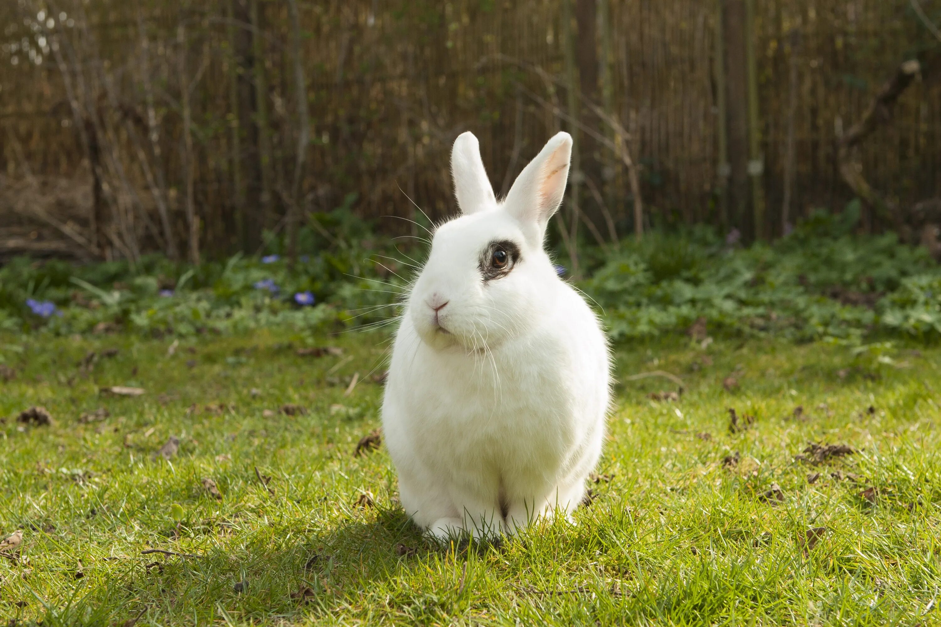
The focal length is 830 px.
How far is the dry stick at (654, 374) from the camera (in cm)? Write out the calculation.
Edge pixels: (624, 377), (684, 384)
Real span ~ 31.2 cm
Span in the image = sqrt((684 - 624)**2 + (384 - 377)**2) = 60 px
Depth = focal length * real span / span in the image = 830 * 31.2 / 60 = 431.6 cm
